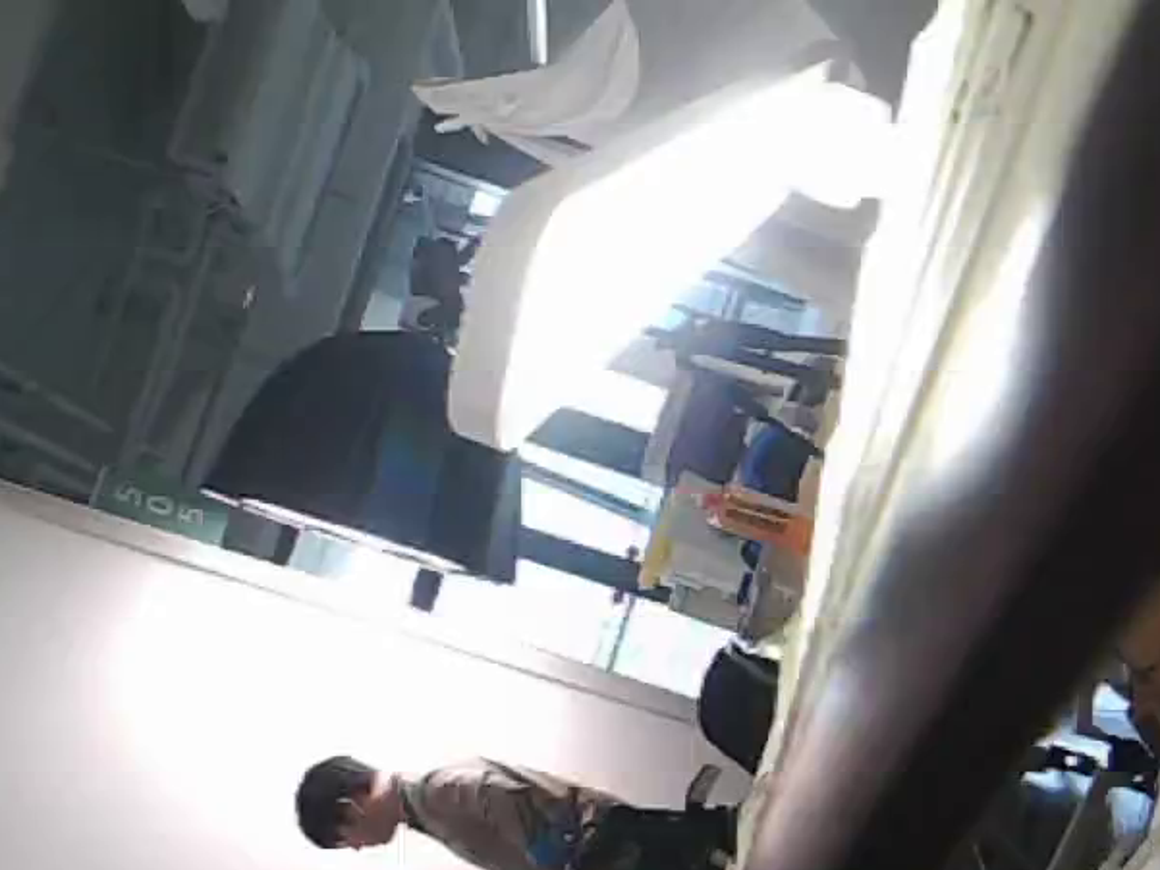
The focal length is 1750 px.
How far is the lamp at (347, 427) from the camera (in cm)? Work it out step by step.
Actual size ≈ 62.9 cm
Opposite edges: (251, 400), (516, 476)
Apparent size = sqrt((516 - 251)^2 + (476 - 400)^2) = 276 px
Depth = focal length * actual size / apparent size = 1750 * 62.9 / 276 = 398.8 cm
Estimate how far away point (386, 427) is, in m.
3.77
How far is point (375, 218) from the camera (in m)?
5.53
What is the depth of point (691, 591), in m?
3.59
